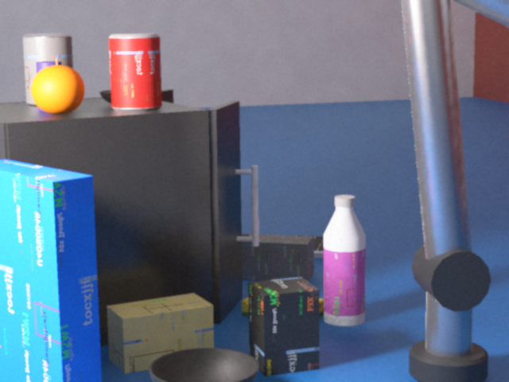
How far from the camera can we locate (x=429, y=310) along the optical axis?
50.17 inches

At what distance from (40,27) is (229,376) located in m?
3.567

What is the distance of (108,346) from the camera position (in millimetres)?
1428

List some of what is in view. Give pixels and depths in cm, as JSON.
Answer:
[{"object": "can", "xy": [135, 72], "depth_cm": 143.2}]

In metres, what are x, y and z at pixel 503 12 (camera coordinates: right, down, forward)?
(0.290, -0.209, 1.167)

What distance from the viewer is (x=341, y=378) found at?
129.4 centimetres

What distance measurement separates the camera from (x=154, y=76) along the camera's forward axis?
144.8 centimetres

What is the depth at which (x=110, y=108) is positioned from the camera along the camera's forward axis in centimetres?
149.4

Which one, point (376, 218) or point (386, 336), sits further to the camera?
point (376, 218)

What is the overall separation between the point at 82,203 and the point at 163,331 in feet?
0.867

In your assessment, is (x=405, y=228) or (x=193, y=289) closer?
(x=193, y=289)

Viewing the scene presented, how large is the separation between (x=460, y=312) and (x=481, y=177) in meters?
1.573

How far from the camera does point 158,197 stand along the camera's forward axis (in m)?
1.436

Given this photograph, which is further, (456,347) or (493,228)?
(493,228)

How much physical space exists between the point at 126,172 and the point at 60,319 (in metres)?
0.314

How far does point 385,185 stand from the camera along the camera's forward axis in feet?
8.760

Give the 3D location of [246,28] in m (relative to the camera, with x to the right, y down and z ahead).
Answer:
(-0.040, -0.784, 4.814)

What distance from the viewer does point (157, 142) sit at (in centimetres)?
142.1
